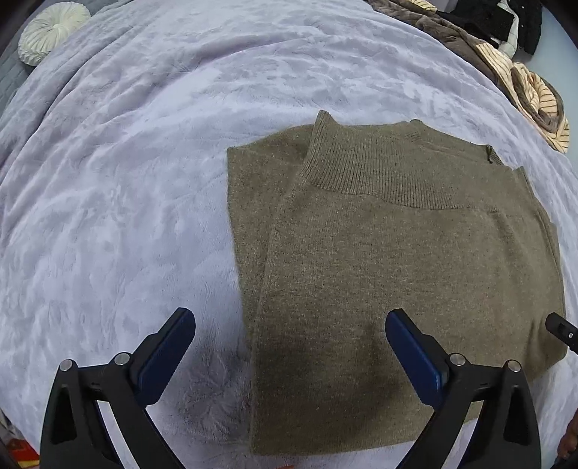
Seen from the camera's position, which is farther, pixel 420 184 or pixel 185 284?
pixel 420 184

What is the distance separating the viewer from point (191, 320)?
103 millimetres

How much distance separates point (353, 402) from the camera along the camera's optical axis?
11.5cm

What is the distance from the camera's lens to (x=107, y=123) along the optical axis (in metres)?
0.199

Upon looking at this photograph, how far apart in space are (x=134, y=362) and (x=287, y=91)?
0.251 m

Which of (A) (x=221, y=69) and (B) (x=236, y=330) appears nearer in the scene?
(B) (x=236, y=330)

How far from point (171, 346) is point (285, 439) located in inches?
3.99

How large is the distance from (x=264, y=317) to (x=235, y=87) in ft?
0.758

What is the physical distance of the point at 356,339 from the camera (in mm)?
129

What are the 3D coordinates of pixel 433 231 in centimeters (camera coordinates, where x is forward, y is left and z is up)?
(15.9, -11.4, 0.4)

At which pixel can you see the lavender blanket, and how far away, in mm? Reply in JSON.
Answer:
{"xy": [138, 156], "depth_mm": 182}

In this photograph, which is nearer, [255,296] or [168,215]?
[255,296]

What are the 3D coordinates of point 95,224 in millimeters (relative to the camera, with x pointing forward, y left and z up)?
(161, 180, 12)

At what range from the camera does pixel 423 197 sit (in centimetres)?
17.0

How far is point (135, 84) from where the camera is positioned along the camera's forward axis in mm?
228

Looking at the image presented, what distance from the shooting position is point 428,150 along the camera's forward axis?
0.616 ft

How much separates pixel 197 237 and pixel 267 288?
64 mm

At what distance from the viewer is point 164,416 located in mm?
109
